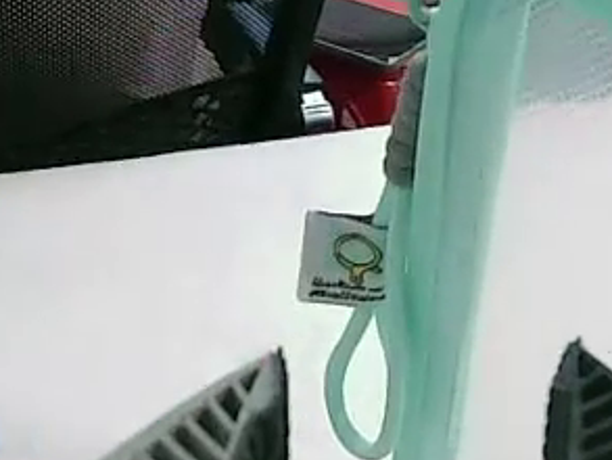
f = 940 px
(1) Could you check which is nearer to the camera, the surface at (7, 302) or the surface at (598, 448)?
Solution: Of the surface at (7, 302) and the surface at (598, 448), nearest the camera position is the surface at (598, 448).
(2) the surface at (337, 164) or the surface at (5, 412) nearer to camera
Solution: Weighing the surface at (337, 164) against the surface at (5, 412) for camera distance, the nearer is the surface at (5, 412).
(3) Tell me which of the surface at (78, 412) and the surface at (460, 208) sits nearer to the lens.
Solution: Of the two, the surface at (78, 412) and the surface at (460, 208), the one nearest the camera is the surface at (460, 208).
(4) What is the distance between the surface at (416, 425) and the surface at (460, 208), measured point to point?
Solution: The estimated distance from the surface at (460, 208) to the surface at (416, 425) is 7.3 cm.
(5) Work out how far the surface at (416, 425) is from the camera's viewpoint.
Solution: Relative to the camera, the surface at (416, 425) sits at a depth of 25.3 cm.
(6) how far the surface at (598, 448) from the surface at (7, 302)
Solution: The Euclidean distance from the surface at (598, 448) to the surface at (7, 302) measures 31.8 cm.
(7) Give the 3D distance separating the surface at (337, 164) and the surface at (5, 412).
Solution: distance from the surface at (337, 164) to the surface at (5, 412) is roughly 20.1 cm
